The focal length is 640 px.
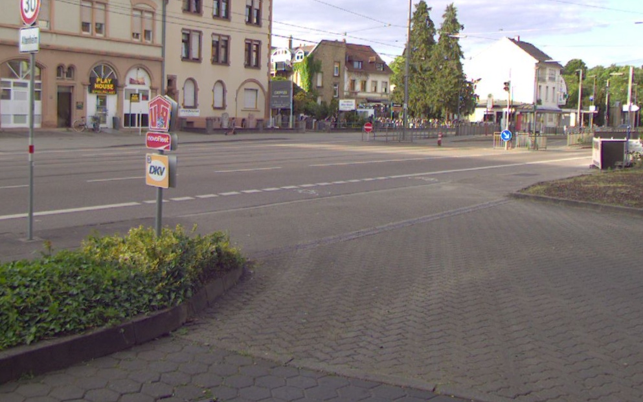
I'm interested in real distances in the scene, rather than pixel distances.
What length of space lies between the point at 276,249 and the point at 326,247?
660 millimetres

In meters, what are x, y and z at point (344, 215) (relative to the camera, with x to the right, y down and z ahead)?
(0.36, 0.24, 11.34)

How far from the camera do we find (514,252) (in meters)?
8.32

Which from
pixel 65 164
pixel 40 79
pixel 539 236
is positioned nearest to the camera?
pixel 539 236

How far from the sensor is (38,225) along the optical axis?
876 cm

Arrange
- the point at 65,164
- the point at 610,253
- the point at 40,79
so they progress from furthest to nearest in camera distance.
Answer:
the point at 40,79 > the point at 65,164 > the point at 610,253

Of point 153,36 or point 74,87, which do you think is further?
point 153,36

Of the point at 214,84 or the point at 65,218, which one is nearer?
the point at 65,218

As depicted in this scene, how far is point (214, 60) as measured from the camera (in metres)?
47.5

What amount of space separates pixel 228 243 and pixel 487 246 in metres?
3.42

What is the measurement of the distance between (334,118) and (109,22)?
28.4 metres

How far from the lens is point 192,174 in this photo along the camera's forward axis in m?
16.4

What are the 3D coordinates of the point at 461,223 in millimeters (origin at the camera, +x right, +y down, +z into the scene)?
(2171, 325, 10531)

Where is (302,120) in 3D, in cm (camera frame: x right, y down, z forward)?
(-166, -643, 5270)

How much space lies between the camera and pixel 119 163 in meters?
18.4

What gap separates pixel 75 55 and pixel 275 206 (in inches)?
1172

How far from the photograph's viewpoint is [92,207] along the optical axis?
36.2 feet

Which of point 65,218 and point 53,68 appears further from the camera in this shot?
point 53,68

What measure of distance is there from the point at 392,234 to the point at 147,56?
36282 mm

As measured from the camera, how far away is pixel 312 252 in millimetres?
8133

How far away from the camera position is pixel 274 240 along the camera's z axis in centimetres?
884

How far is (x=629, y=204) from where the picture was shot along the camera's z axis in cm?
1170

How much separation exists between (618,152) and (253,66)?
32722 mm
